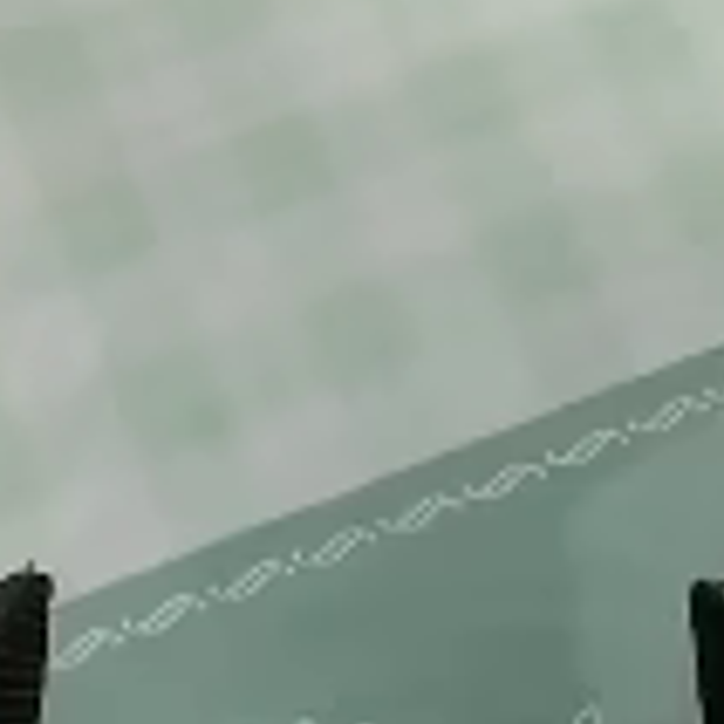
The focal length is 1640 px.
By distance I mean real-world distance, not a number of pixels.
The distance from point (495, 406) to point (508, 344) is 2.5 cm.
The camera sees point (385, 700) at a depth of 60.4 cm.
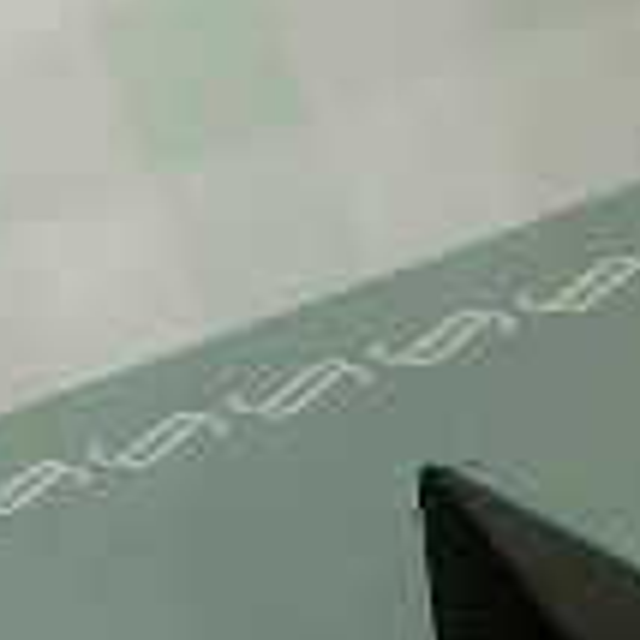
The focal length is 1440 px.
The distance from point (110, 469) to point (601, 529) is 11.5 cm.
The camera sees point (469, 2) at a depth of 31.4 cm.
